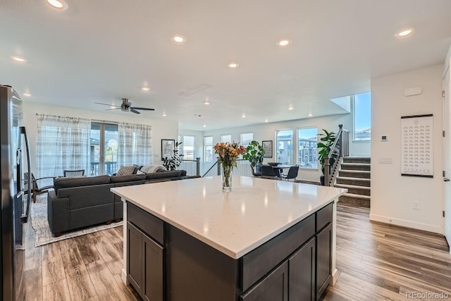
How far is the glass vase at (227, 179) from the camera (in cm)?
213.3
